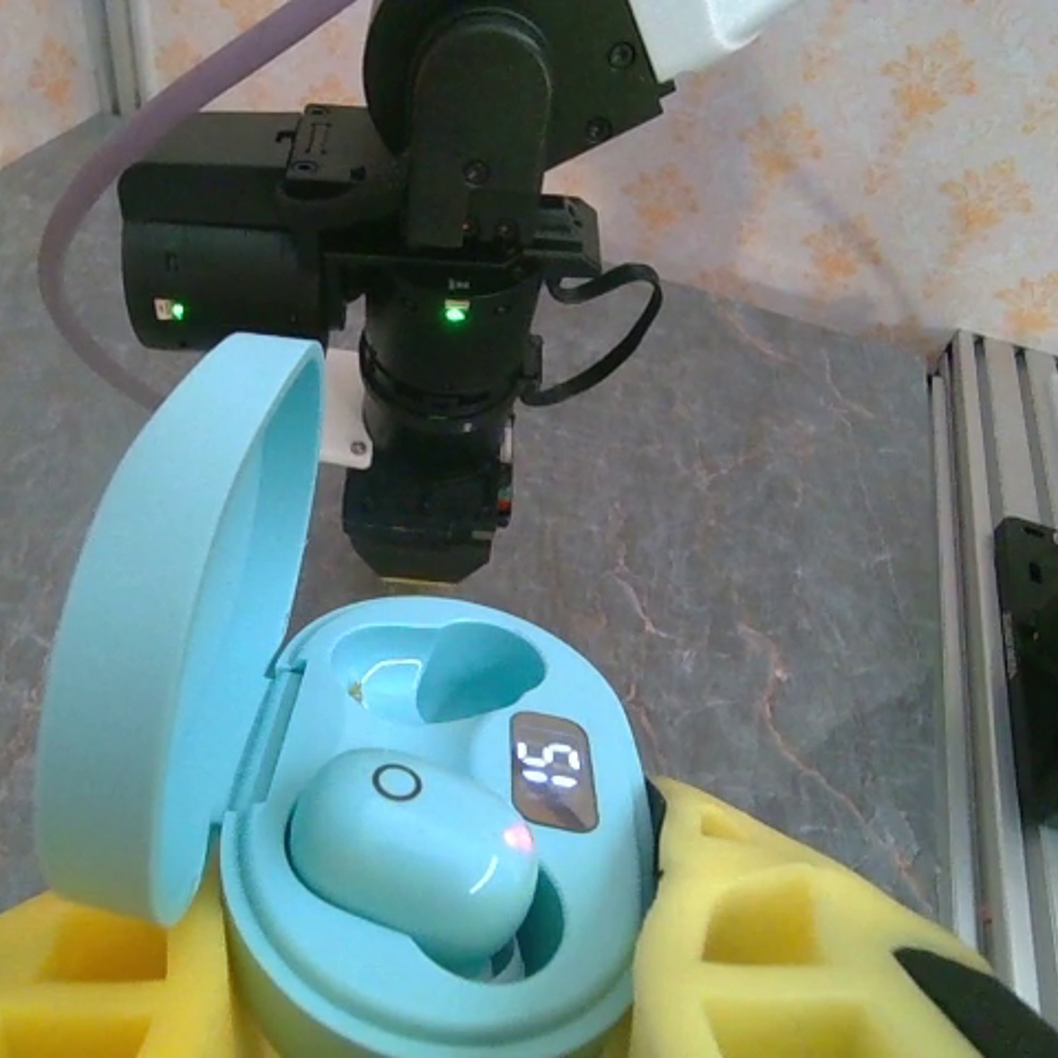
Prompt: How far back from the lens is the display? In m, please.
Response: 0.082

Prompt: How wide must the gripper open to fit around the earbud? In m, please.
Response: 0.013

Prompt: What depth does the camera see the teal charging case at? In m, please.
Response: 0.107

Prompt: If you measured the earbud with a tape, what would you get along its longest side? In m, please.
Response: 0.020

